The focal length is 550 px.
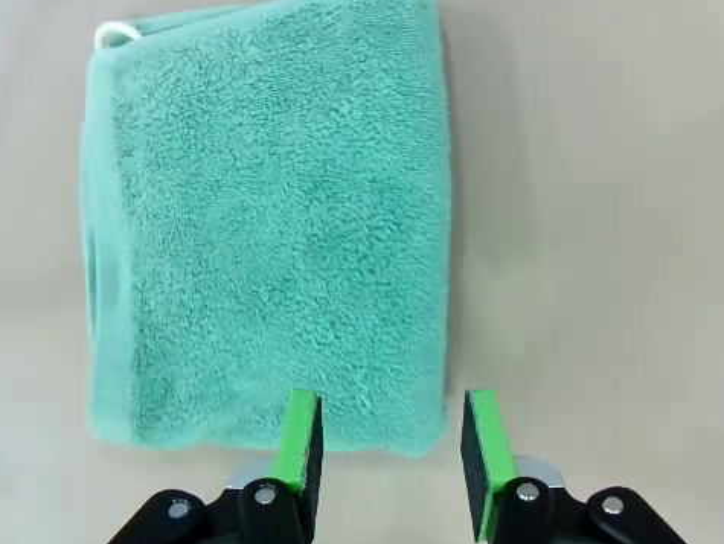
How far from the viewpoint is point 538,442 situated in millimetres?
243

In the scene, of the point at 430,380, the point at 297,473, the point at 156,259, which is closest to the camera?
the point at 297,473

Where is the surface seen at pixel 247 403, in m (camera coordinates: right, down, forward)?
(-0.049, 0.056, 0.228)

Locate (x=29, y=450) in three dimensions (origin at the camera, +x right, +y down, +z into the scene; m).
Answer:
(-0.213, 0.114, 0.295)

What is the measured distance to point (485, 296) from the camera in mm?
236

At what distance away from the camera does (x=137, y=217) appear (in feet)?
0.781

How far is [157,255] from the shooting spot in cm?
23.9

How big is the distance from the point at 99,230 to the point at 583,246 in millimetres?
222

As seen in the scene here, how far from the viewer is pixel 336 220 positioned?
216 millimetres

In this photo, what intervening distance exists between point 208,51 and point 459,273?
0.147 m

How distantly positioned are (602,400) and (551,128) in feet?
0.413

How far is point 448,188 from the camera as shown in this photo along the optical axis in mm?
210

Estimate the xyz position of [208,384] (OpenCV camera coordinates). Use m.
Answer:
(-0.067, 0.049, 0.231)

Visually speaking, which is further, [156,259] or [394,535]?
[394,535]

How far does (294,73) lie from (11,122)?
176 mm

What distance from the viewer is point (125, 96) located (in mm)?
233

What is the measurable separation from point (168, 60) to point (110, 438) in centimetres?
17.4

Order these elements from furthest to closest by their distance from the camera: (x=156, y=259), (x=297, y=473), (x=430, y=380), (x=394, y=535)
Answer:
(x=394, y=535) > (x=156, y=259) > (x=430, y=380) > (x=297, y=473)

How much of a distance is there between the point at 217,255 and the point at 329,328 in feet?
0.194

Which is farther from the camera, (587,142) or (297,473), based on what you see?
(587,142)

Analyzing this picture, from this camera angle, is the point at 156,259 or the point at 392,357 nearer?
the point at 392,357

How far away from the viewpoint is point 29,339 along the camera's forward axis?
279 mm

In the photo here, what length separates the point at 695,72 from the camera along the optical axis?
0.204 metres
